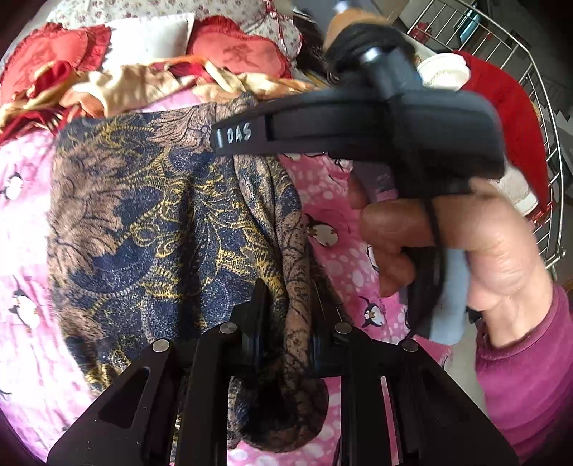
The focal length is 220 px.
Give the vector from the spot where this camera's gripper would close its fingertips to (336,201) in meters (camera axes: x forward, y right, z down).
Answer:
(0.181, 0.077, -0.083)

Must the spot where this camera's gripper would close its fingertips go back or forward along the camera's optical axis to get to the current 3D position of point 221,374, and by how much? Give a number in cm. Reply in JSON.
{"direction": "back", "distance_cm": 7.6}

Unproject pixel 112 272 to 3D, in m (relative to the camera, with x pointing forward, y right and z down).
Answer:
(0.097, -0.097, 0.022)

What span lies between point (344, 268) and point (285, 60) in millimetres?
842

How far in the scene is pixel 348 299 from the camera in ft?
0.846

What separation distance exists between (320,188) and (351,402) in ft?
0.961

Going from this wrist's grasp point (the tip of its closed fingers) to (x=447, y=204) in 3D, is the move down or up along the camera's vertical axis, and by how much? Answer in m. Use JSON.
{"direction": "up", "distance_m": 0.044}

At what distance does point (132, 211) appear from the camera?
0.114 meters

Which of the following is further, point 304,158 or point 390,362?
point 304,158

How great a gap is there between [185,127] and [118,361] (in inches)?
6.55

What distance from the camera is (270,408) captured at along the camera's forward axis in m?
0.073

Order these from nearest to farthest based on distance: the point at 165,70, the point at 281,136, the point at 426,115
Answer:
the point at 426,115 → the point at 281,136 → the point at 165,70

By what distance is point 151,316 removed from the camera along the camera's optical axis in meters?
0.095

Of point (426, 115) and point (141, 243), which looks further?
point (141, 243)

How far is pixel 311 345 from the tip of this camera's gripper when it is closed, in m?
0.057

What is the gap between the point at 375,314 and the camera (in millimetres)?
262

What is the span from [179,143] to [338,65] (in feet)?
0.433

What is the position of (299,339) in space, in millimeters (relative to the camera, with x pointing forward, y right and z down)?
(77, 6, 40)

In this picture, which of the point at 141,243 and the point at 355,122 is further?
the point at 141,243

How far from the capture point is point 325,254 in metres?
0.282

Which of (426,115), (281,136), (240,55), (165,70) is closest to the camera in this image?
(426,115)

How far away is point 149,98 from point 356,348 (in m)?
0.364

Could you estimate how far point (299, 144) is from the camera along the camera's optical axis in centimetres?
6.4

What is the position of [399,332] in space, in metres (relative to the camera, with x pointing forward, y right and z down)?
(0.276, 0.176, 0.148)

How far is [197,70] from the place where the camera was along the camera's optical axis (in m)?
0.292

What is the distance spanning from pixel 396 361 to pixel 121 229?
0.152 meters

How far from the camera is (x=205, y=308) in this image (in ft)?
0.358
